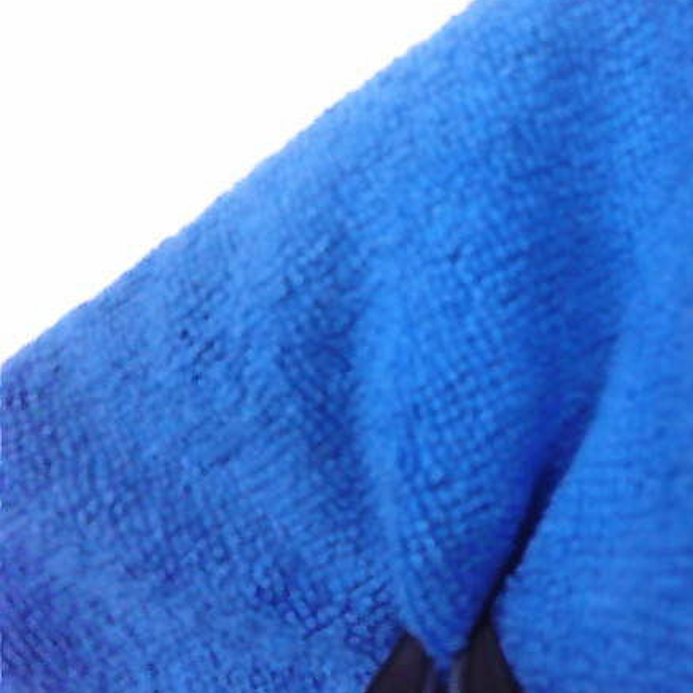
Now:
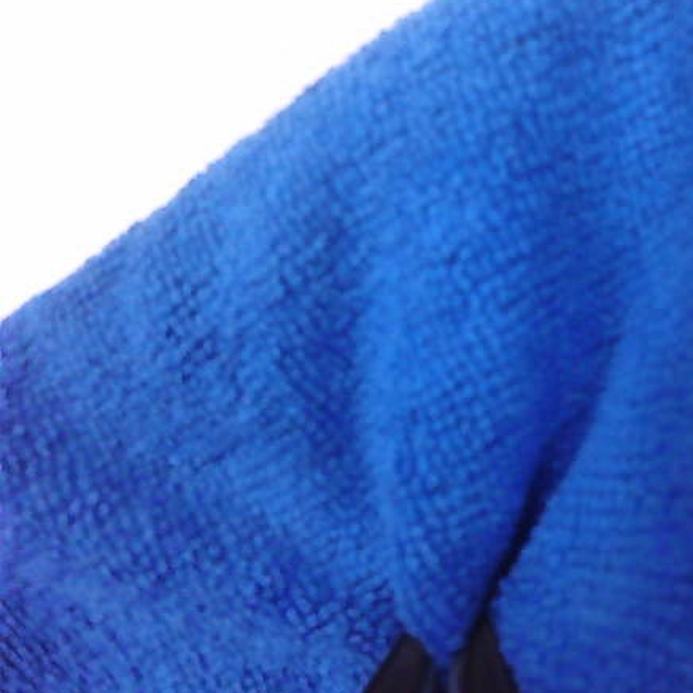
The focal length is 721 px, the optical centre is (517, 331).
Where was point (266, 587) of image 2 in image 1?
moved
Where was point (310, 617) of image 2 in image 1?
moved
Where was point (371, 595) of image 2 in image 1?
moved
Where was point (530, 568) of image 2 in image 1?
moved
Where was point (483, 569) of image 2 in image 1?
moved
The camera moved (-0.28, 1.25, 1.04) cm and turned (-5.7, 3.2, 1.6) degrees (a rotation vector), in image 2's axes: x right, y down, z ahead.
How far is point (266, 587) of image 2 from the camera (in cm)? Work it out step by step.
Same point in image 1: it moved, so can't triangulate
Depth by eye ≈ 9.5 cm
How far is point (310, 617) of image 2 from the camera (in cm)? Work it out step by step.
Same point in image 1: it moved, so can't triangulate
Depth by eye ≈ 9.4 cm
